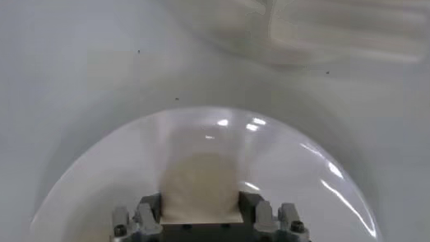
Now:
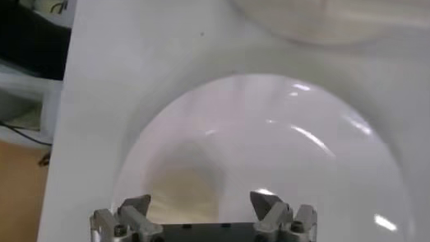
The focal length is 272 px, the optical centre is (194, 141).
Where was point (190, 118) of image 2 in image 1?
[119, 161]
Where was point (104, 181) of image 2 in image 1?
[17, 239]
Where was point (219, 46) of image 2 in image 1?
[160, 65]
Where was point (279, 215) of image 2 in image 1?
on the gripper
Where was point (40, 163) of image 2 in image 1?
hidden
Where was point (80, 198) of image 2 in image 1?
out of view
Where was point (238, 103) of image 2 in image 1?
[180, 139]
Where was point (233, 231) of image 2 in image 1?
on the gripper
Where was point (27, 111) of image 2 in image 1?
out of view
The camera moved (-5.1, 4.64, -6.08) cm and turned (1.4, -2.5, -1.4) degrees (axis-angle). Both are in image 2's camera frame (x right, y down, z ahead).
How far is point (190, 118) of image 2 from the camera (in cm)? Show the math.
Same point in image 1: (119, 161)
Lens distortion: small
With the camera's turn undone = (119, 161) rotated by (-1.4, 2.5, 1.4) degrees = (131, 166)
Shift in x = 131 - 190 = -59 px
Pixels from centre = 131 - 194 = -63 px
Depth = (focal length · move right - pixels from centre · move ahead) / shift = (272 · (-5.1) - (-63) · (-6.08)) / (-59) = (-1387.2 - 383.04) / (-59) = -1770.24 / (-59) = 30.0 cm
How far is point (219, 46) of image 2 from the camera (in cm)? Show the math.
Same point in image 1: (160, 65)
Lens distortion: small
With the camera's turn undone = (160, 65) rotated by (-1.4, 2.5, 1.4) degrees = (174, 72)
Shift in x = 174 - 219 = -45 px
Pixels from centre = 174 - 194 = -20 px
Depth = (focal length · move right - pixels from centre · move ahead) / shift = (272 · (-5.1) - (-20) · (-6.08)) / (-45) = (-1387.2 - 121.6) / (-45) = -1508.8 / (-45) = 33.5 cm
